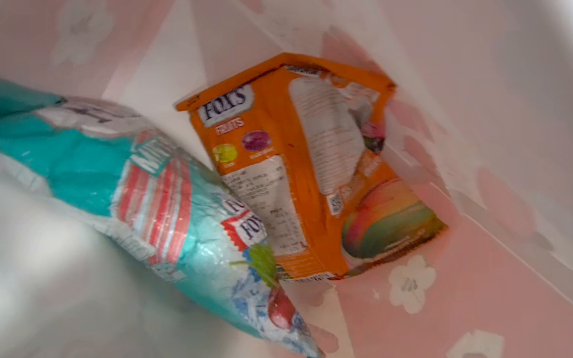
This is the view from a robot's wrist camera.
range delta point <121, 118> minus the teal-white packet at <127, 196>: 24 mm
lens-to-point <151, 205> distance: 147 mm
farther object (point <262, 118> | point <269, 292>): point <262, 118>
Euclidean point <151, 205>–point <121, 118>: 48 mm
point <322, 198> range from camera: 185 mm
farther object (point <229, 147> | point <86, 134>): point <229, 147>
the teal-white packet at <127, 196> → point <322, 198> length: 97 mm
point <269, 292> ↔ point <262, 118> distance: 90 mm
